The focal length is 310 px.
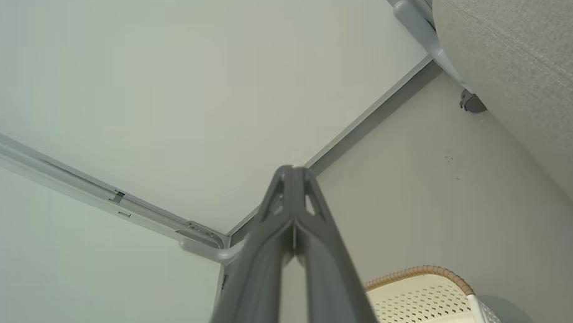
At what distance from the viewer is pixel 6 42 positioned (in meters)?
0.701

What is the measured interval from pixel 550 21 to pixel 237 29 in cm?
61.1

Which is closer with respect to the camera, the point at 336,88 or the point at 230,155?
the point at 336,88

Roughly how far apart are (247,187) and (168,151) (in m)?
0.279

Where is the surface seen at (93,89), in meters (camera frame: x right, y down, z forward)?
(-0.514, -0.192, 0.792)

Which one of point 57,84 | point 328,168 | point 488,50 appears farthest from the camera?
point 328,168

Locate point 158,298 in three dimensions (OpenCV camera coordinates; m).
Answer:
(-0.368, 0.394, 0.884)

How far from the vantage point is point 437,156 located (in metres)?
0.687

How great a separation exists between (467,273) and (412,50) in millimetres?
522

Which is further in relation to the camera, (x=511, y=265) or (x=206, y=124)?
(x=206, y=124)

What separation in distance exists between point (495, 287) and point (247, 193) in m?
0.743

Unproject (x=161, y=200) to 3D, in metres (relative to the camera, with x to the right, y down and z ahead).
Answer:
(-0.436, 0.135, 1.069)

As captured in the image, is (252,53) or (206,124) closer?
(252,53)

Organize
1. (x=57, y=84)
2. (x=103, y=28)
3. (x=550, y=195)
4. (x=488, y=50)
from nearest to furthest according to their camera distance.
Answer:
(x=488, y=50), (x=550, y=195), (x=103, y=28), (x=57, y=84)

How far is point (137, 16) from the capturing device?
68.1cm

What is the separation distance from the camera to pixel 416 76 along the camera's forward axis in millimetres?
864

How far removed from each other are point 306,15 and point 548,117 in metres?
0.567

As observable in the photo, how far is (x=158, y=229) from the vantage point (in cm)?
100.1

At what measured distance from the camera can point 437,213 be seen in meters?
0.623

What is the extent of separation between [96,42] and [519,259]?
3.161 feet

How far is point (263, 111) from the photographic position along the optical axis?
0.853m

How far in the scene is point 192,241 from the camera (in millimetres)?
1041

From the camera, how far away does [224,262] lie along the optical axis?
107.9cm
